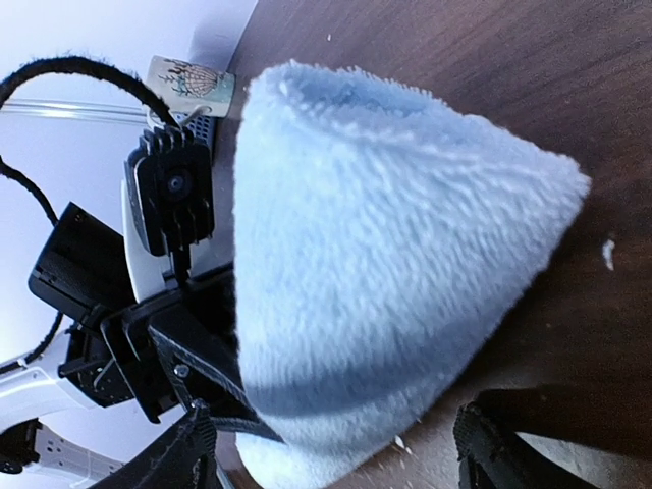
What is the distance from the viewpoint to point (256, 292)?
0.226ft

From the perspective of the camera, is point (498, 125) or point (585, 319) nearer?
point (585, 319)

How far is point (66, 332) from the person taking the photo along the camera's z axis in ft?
0.764

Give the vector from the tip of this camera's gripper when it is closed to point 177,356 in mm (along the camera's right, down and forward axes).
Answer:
(-67, -6, 39)

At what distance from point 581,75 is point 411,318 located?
77 millimetres

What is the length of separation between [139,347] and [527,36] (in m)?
0.196

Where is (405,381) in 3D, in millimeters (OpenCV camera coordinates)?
(17, 31, 72)

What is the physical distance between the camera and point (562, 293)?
72 mm

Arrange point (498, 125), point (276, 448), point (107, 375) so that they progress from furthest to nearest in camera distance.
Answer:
point (107, 375) → point (276, 448) → point (498, 125)

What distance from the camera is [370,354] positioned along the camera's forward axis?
2.61 inches

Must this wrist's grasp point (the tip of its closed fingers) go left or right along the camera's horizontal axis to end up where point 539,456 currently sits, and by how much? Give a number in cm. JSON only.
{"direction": "right", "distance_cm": 4.4}

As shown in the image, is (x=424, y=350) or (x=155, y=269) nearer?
(x=424, y=350)

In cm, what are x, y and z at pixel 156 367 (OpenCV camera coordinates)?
(-9.0, 6.4, 15.5)

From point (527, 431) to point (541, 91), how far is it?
0.310 ft

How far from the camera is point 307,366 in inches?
2.83

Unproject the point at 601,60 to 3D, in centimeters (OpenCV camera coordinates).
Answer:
(6.9, -4.6, 6.1)

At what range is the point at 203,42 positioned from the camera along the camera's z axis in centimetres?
52.1

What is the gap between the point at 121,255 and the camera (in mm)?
196

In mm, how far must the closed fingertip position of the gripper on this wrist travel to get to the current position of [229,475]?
413

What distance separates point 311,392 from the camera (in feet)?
0.250

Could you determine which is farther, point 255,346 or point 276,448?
point 276,448

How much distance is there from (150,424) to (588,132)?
84.6cm

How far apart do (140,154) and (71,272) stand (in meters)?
0.115

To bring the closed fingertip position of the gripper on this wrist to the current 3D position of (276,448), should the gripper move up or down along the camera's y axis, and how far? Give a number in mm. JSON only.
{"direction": "down", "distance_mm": 24}

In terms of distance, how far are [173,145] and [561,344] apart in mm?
148

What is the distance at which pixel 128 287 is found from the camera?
7.77 inches

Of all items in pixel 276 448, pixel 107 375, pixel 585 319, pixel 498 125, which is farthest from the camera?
pixel 107 375
